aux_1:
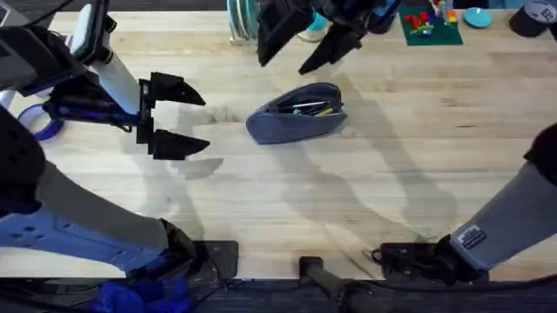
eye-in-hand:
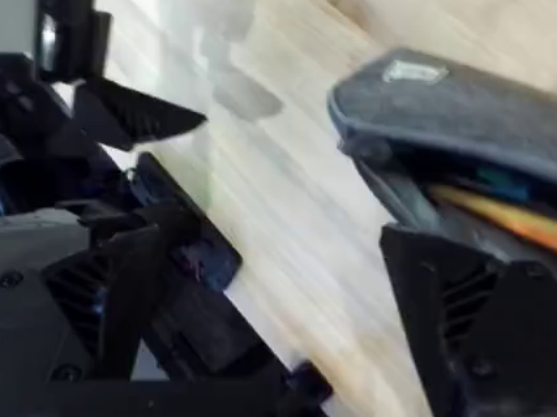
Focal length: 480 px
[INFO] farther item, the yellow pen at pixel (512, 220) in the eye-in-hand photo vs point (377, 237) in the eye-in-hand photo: point (377, 237) in the eye-in-hand photo
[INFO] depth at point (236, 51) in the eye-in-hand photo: 469 mm
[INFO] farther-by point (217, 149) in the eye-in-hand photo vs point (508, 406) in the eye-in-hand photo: 430 mm
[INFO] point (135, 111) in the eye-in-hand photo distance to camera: 375 mm
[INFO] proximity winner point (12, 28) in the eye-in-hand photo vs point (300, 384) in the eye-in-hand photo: point (12, 28) in the eye-in-hand photo
